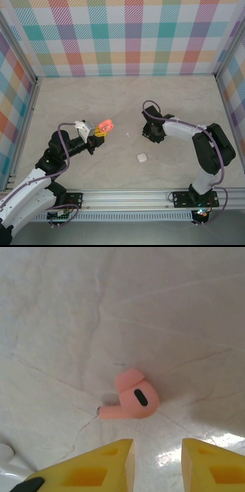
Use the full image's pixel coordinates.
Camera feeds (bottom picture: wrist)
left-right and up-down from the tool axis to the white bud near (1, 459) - Left 91 mm, down 42 mm
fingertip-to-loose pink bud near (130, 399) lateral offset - Left 11 mm
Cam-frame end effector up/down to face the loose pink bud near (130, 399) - Up
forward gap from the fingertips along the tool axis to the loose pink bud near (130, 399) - 14 mm
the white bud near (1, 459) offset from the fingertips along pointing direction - 33 mm
